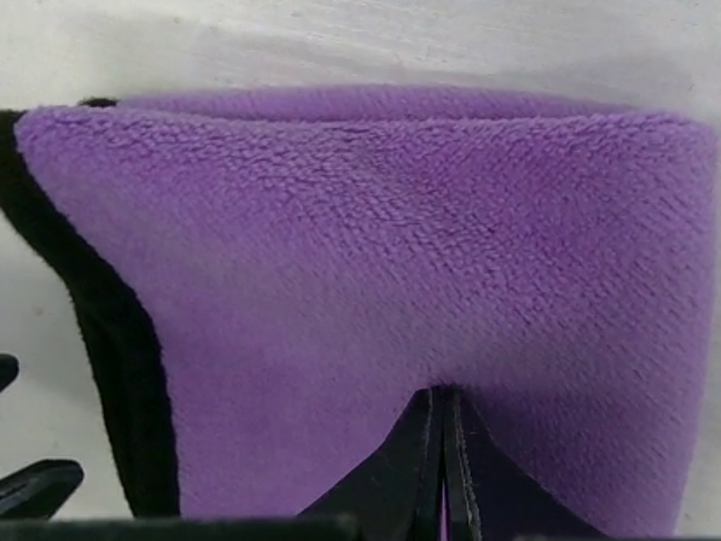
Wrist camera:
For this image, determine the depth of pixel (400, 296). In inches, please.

Close to 5.4 in.

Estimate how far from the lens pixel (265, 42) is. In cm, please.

Approximately 15.6 cm.

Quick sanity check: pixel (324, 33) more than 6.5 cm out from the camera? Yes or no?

yes

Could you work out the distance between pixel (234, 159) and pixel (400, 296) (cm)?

approx 4.1 cm

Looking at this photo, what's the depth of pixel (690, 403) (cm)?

Depth: 12.9 cm.

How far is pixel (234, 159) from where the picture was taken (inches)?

Close to 5.2 in.

